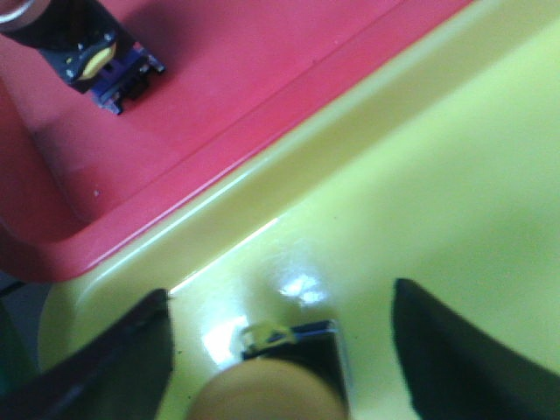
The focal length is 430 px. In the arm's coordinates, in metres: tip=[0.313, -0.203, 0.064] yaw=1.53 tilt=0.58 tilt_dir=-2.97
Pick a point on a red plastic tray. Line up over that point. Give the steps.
Red plastic tray: pixel (92, 175)
Spot straight below the gripper: (306, 309)
Offset right in the image ≈ -0.091 m
Offset up in the image ≈ 0.058 m
Image right, in the arm's axes = (cos(yaw), sin(yaw)) = (cos(1.53), sin(1.53)) = (0.041, 0.999)
Image up, in the arm's axes = (-sin(yaw), cos(yaw)) = (-0.999, 0.041)
Move = offset right × image right + offset up × image up = -0.091 × (0.041, 0.999) + 0.058 × (-0.999, 0.041) = (-0.062, -0.089) m
New position = tip + move = (0.313, -0.203) + (-0.062, -0.089) = (0.251, -0.292) m
Length of the move = √((-0.062)² + (-0.089)²) = 0.108 m
Already lined up (within 0.02 m)? 0.108 ≥ 0.02, so no
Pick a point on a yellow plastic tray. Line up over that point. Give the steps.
Yellow plastic tray: pixel (423, 178)
Spot straight below the gripper: (306, 309)
Offset right in the image ≈ 0.046 m
Offset up in the image ≈ 0.048 m
Image right, in the arm's axes = (cos(yaw), sin(yaw)) = (cos(1.53), sin(1.53)) = (0.041, 0.999)
Image up, in the arm's axes = (-sin(yaw), cos(yaw)) = (-0.999, 0.041)
Move = offset right × image right + offset up × image up = 0.046 × (0.041, 0.999) + 0.048 × (-0.999, 0.041) = (-0.046, 0.048) m
New position = tip + move = (0.313, -0.203) + (-0.046, 0.048) = (0.267, -0.155) m
Length of the move = √((-0.046)² + 0.048²) = 0.066 m
Already lined up (within 0.02 m)? 0.066 ≥ 0.02, so no
